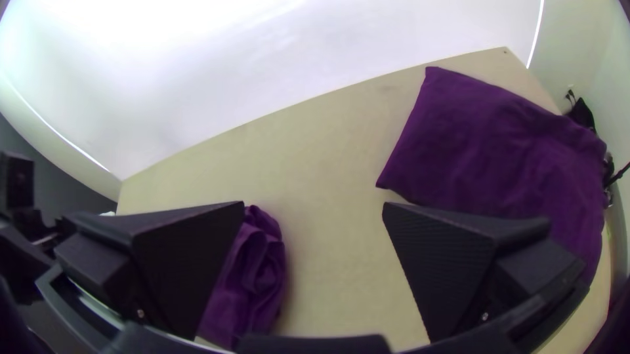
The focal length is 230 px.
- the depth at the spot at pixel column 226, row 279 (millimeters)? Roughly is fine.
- Approximately 234 mm
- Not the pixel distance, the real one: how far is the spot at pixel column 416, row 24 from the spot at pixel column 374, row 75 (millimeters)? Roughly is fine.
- Approximately 169 mm
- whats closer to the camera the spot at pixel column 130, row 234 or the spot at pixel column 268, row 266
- The spot at pixel column 130, row 234
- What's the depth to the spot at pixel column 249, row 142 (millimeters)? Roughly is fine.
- Approximately 430 mm
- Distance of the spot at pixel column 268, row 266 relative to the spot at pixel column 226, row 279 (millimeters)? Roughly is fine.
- Approximately 59 mm
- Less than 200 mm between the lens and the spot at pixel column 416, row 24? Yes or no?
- No
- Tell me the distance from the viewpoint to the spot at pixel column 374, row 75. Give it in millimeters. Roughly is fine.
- Approximately 523 mm
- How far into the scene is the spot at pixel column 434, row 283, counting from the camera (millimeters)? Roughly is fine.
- Approximately 60 mm
